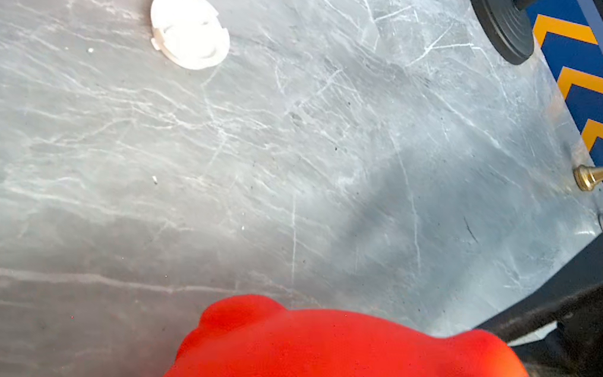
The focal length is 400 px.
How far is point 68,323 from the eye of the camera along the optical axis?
12.9cm

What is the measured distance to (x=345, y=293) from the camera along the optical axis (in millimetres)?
200

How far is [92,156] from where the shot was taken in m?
0.15

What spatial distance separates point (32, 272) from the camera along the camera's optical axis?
127 mm

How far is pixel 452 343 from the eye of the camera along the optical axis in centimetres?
10.7

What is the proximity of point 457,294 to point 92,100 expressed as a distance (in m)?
0.23

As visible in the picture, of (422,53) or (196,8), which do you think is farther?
(422,53)

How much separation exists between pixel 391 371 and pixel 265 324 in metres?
0.03

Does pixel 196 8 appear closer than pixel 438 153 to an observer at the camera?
Yes

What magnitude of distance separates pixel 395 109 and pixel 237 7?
124mm

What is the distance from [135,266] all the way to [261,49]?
0.12 meters

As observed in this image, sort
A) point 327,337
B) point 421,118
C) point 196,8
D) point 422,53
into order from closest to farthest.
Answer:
point 327,337 < point 196,8 < point 421,118 < point 422,53

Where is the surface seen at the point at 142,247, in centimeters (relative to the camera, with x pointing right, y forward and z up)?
(-5.7, 14.9, -2.0)

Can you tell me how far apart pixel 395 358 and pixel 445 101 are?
0.884ft

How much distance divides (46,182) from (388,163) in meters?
0.18

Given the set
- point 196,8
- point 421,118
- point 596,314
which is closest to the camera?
point 596,314

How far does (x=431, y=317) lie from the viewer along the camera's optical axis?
23.4 centimetres

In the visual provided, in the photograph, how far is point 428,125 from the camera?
295 millimetres

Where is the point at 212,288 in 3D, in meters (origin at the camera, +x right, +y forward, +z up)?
(-0.035, 0.160, -0.037)

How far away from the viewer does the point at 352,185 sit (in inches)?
8.88

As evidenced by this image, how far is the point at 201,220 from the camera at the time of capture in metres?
0.17

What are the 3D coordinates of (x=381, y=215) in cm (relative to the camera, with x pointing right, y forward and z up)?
(4.7, 23.3, -1.5)

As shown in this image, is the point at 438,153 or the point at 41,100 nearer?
the point at 41,100
